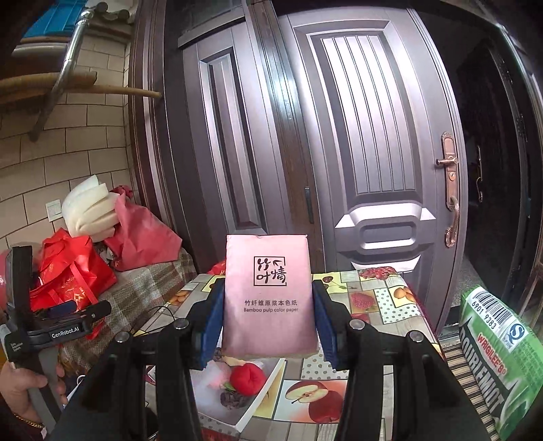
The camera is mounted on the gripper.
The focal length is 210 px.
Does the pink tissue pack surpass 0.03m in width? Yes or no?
yes
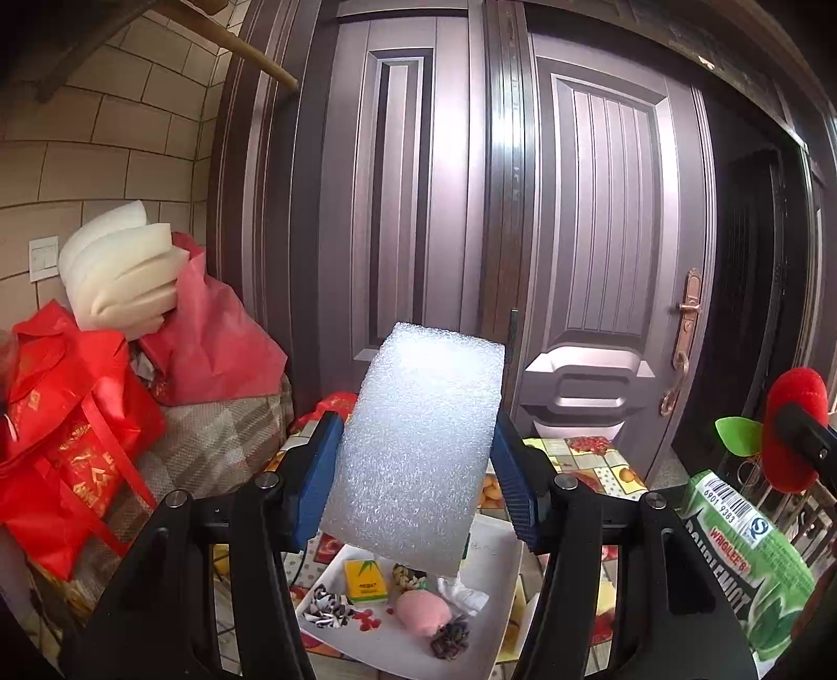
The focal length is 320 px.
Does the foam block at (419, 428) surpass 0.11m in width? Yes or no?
no
